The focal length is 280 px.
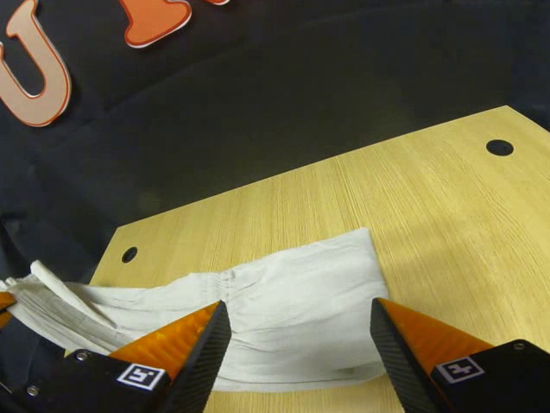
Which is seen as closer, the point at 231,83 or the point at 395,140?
the point at 231,83

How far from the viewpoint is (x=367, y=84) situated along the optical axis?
41.7cm

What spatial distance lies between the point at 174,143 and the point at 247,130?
155mm

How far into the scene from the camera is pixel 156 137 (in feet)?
1.66

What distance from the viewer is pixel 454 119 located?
47.7cm

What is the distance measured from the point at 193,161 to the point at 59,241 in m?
0.65

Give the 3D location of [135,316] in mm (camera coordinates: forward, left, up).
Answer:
(446, 268, -243)

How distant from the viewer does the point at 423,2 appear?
26.5 centimetres

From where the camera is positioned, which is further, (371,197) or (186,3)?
(371,197)

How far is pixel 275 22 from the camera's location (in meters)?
0.32

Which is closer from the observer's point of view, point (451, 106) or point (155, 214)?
point (451, 106)

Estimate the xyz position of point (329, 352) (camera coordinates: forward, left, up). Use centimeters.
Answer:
(28.7, -6.2, -20.1)

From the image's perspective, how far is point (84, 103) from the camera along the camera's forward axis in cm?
41.2

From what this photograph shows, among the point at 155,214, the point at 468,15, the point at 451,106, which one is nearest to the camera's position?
the point at 468,15

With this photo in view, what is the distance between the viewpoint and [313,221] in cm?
48.9

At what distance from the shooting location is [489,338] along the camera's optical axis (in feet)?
0.69

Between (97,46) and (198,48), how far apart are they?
18.5 centimetres

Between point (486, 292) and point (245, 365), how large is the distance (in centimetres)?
32.6

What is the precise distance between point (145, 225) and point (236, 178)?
0.34 meters

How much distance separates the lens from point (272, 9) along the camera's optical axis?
0.984 ft

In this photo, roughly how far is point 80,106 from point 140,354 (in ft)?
1.80

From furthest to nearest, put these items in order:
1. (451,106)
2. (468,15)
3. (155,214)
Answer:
1. (155,214)
2. (451,106)
3. (468,15)

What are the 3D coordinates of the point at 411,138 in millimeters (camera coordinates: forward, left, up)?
(513, -286, 158)
